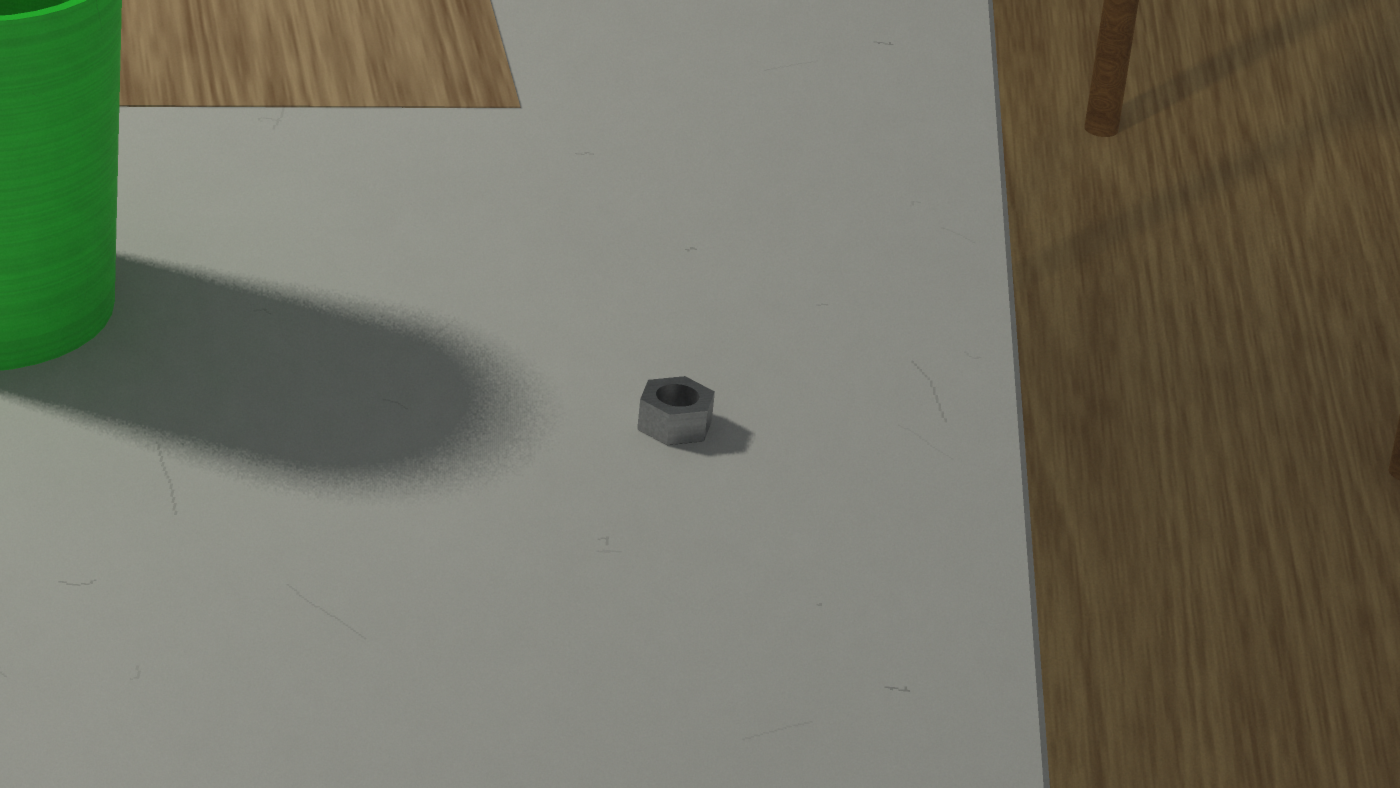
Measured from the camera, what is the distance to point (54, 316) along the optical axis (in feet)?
3.935

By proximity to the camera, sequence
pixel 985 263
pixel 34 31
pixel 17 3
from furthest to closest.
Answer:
1. pixel 985 263
2. pixel 17 3
3. pixel 34 31

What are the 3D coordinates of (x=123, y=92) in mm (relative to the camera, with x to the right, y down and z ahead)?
(-181, -95, 1348)

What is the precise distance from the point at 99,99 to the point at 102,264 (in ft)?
0.179

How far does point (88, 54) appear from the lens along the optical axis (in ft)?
3.830

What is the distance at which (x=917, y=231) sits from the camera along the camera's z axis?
131.8cm

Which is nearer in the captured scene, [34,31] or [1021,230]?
[34,31]

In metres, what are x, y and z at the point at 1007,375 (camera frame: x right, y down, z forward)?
(0.089, -0.005, 1.247)

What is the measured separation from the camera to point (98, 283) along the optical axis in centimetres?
121.2

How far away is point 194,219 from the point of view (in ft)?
4.209

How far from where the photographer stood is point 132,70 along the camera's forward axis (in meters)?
1.362

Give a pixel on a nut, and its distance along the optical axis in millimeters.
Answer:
[676, 410], 1193 millimeters

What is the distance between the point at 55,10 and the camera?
1.151 m

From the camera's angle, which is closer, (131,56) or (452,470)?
(452,470)

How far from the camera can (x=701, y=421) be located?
3.923ft

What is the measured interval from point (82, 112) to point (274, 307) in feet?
0.319

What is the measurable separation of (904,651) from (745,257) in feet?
0.688

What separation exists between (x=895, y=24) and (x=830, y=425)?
10.49 inches
